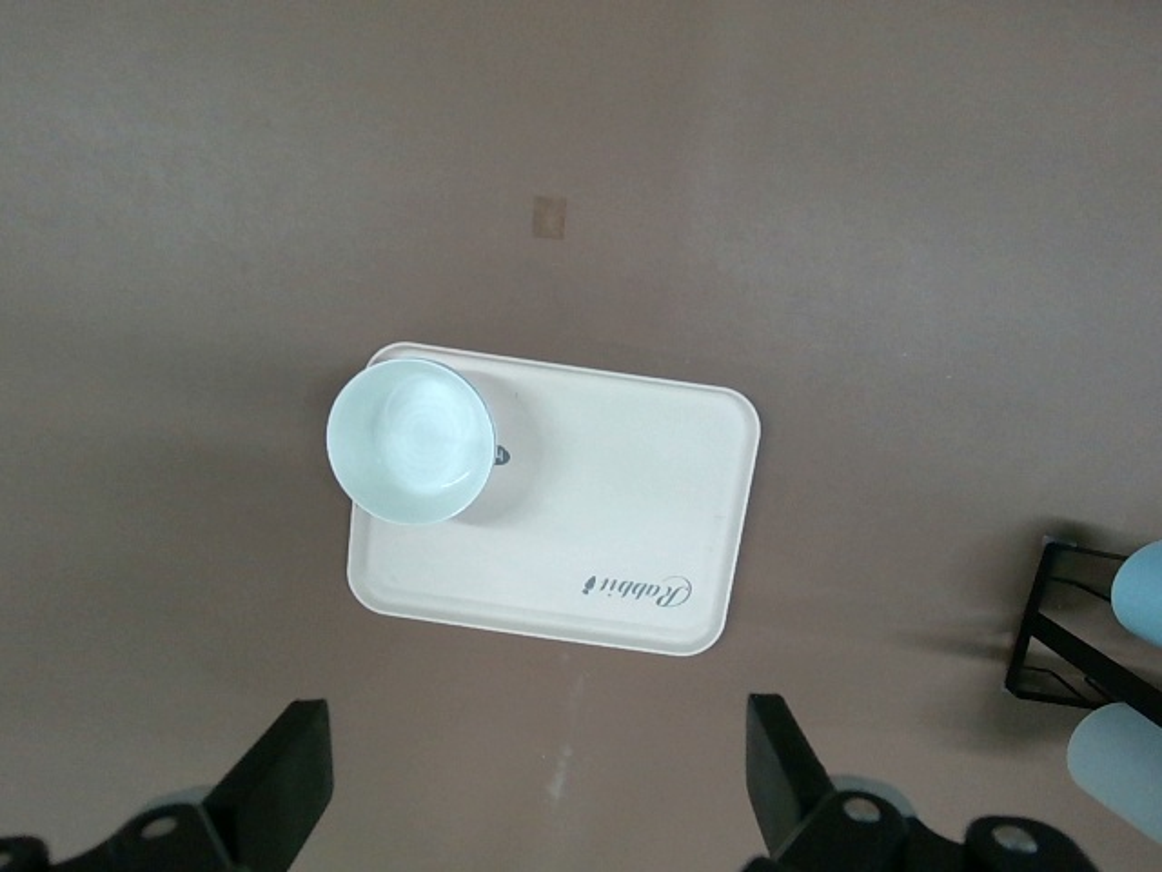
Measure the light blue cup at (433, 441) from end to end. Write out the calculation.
Actual span ~ 11.8 cm
Edge pixels: (327, 441), (494, 441)
Span in pixels = 494 - 327 = 167 px
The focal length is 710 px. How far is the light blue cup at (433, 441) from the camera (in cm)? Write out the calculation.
Distance = focal length * actual span / span in pixels = 710 * 11.8 / 167 = 50.2 cm
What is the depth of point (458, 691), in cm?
59.4
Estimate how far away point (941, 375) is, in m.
0.541
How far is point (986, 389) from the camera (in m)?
0.542
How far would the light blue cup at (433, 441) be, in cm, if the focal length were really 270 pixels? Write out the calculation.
Distance = focal length * actual span / span in pixels = 270 * 11.8 / 167 = 19.1 cm
